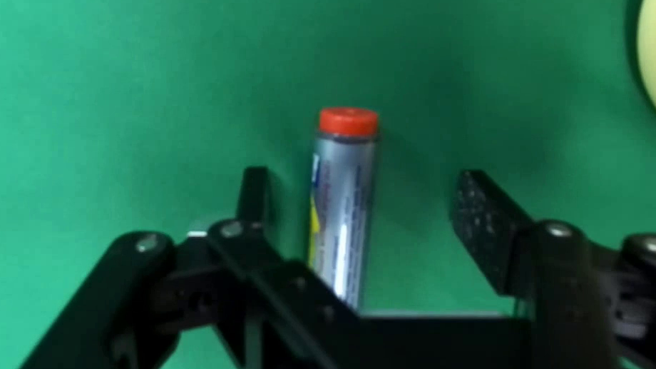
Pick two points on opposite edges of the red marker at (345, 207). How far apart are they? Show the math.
True size ~ 1.8 cm
Opposite edges: (312, 205), (371, 210)
Size in the image = sqrt((371 - 312)**2 + (210 - 205)**2) = 59 px
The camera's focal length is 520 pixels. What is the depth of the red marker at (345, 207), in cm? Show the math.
Distance from the camera = focal length * true size / size in the image = 520 * 1.8 / 59 = 15.9 cm
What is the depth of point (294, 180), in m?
0.166
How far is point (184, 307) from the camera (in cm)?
11.5
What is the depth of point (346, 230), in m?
0.159
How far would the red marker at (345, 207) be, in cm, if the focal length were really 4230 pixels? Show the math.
Distance from the camera = focal length * true size / size in the image = 4230 * 1.8 / 59 = 129.1 cm
